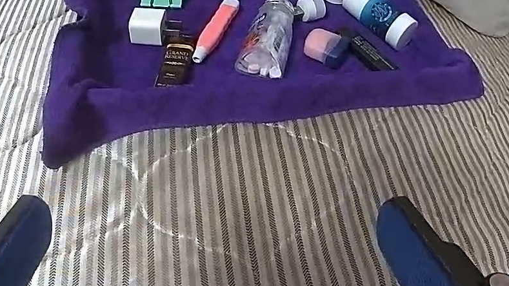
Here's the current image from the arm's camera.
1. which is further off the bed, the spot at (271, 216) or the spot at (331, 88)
spot at (331, 88)
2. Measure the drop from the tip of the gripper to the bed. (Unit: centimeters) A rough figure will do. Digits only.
12
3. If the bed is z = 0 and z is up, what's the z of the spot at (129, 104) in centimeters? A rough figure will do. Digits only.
3
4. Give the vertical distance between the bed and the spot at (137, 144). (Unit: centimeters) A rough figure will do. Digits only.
0
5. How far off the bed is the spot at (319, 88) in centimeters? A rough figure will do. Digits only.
3
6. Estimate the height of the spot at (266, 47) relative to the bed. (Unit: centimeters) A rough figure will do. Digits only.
3
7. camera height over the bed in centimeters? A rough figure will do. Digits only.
24
